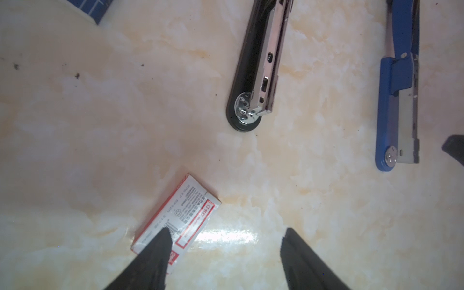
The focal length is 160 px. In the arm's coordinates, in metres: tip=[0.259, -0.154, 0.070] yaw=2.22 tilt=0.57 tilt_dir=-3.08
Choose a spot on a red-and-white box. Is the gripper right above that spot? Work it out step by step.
Red-and-white box: at (185, 213)
Going straight down, the gripper lands at: (204, 206)
Error right in the picture ~ -0.017 m
Error up in the picture ~ -0.004 m
Picture right, in the arm's axes = (cos(yaw), sin(yaw)) = (cos(2.22), sin(2.22)) = (-0.605, 0.797)
Picture up, in the arm's axes = (-sin(yaw), cos(yaw)) = (-0.797, -0.605)
Move = error right * picture right + error up * picture up = -0.017 * (-0.605, 0.797) + (-0.004) * (-0.797, -0.605) = (0.013, -0.011) m
New position = tip + move = (0.259, -0.154) + (0.013, -0.011) = (0.272, -0.165) m
Distance to move = sqrt(0.013**2 + (-0.011)**2) = 0.017 m
Lined up (within 0.02 m)? 0.017 < 0.02, so yes
